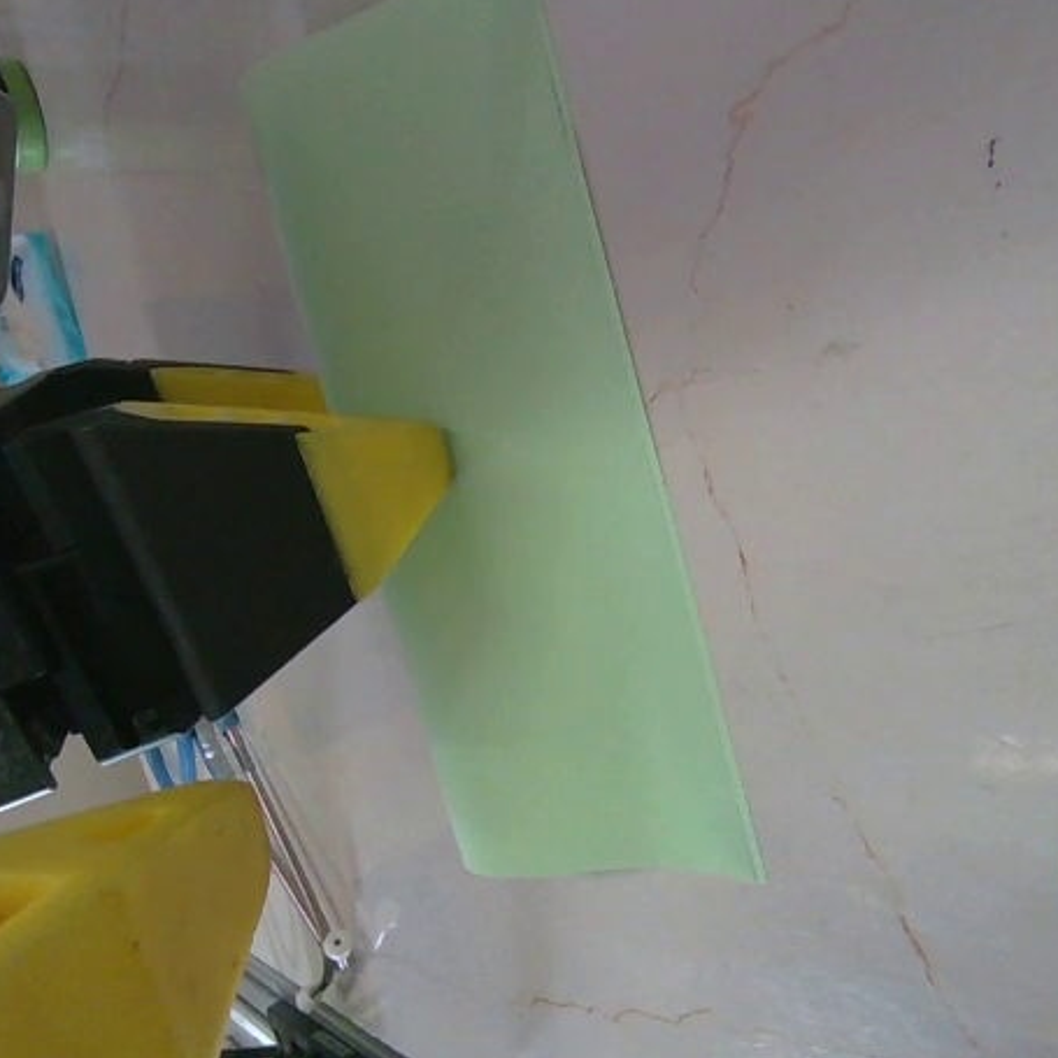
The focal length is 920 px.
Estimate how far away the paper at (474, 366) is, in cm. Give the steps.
Actual size ≈ 21.2 cm
Edges: (383, 5), (601, 869)
Size in the image = √((601 − 383)² + (869 − 5)²) = 891 px
Distance = focal length × actual size ÷ size in the image = 920 × 21.2 ÷ 891 = 21.9 cm
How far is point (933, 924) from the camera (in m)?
0.159
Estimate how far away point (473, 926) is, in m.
0.307
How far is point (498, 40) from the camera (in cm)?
17.7
